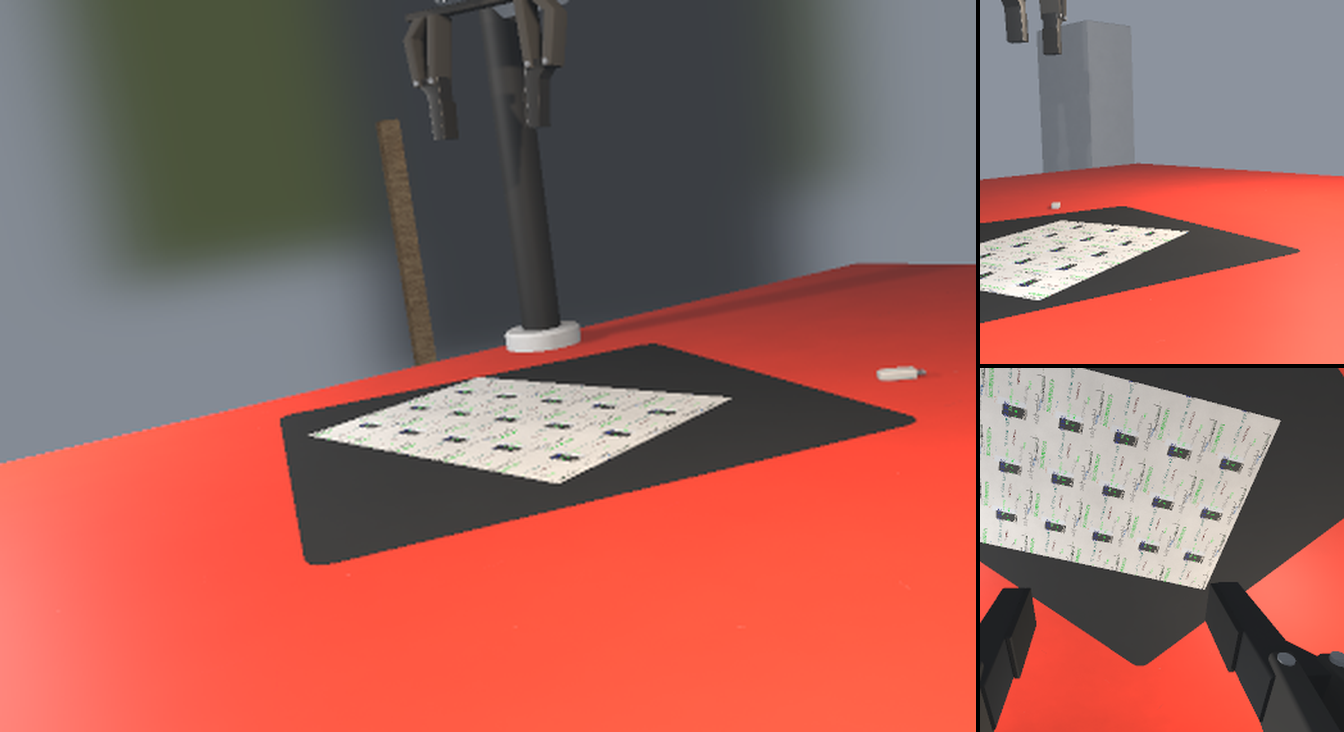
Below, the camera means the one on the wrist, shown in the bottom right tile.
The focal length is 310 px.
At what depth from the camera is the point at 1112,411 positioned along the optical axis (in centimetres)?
30.6

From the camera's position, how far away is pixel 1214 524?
377 mm

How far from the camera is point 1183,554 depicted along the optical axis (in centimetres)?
39.1

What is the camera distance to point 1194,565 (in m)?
0.400

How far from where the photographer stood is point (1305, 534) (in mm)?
397

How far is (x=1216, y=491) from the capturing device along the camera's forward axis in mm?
359

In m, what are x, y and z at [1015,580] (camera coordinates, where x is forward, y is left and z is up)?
(0.381, 0.191, -0.039)

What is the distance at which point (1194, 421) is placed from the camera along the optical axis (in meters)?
0.321

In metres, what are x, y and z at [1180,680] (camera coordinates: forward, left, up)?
(0.496, -0.027, -0.204)

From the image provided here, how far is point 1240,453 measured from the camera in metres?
0.342

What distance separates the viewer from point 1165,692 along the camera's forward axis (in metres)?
0.507
